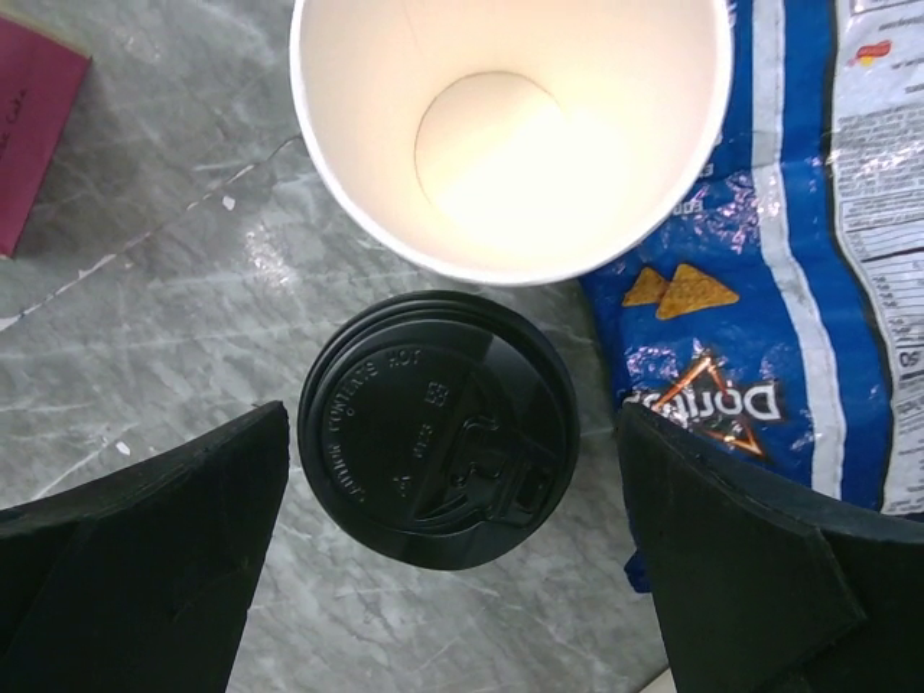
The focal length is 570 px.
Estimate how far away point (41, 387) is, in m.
0.295
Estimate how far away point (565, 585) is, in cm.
30.6
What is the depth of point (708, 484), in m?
0.092
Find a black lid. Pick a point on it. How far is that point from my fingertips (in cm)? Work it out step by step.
Where the fingertips would meet: at (452, 414), depth ≈ 14.9 cm
Black lid: at (441, 436), depth ≈ 16.9 cm
Forward = object depth − fingertip depth = 16.9 − 14.9 = 2.0 cm
Right of the fingertips ≈ -0.4 cm
Down from the fingertips ≈ 0.9 cm
Total distance = √(forward² + right² + down²) = √(2.0² + (-0.4)² + 0.9²) = 2.2 cm
